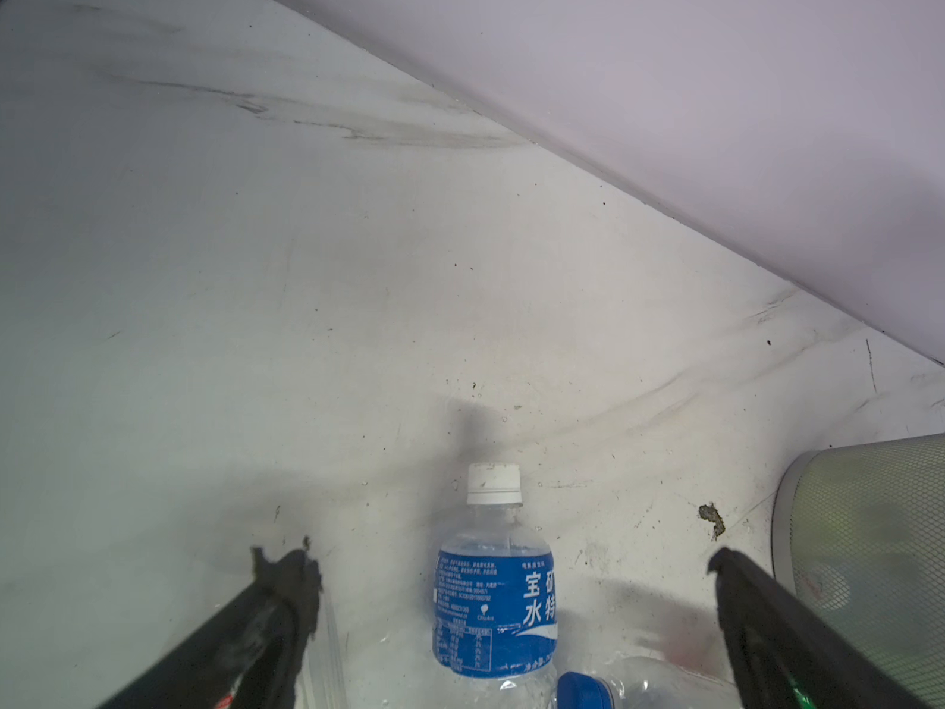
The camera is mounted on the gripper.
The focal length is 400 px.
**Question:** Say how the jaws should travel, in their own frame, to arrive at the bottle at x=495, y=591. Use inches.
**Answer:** Left: 0.5 inches, then down: 3.7 inches, then forward: 2.3 inches

